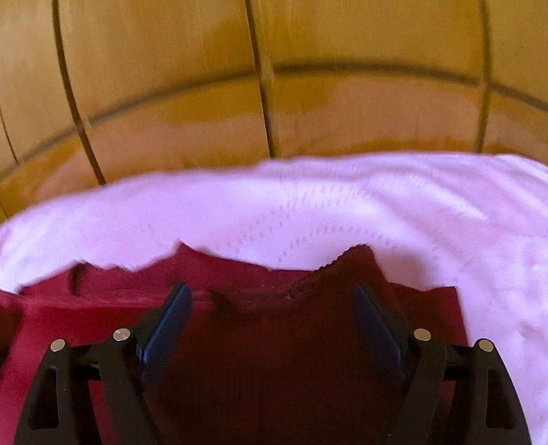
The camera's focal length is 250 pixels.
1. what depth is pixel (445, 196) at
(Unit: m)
approximately 0.210 meters
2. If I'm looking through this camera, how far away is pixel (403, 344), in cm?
approximately 6.6 centimeters
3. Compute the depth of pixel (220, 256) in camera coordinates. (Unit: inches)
approximately 7.2 inches
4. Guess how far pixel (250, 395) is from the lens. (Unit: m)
approximately 0.093 meters
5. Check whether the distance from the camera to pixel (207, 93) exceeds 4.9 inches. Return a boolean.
true
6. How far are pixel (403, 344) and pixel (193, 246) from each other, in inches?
approximately 7.3 inches
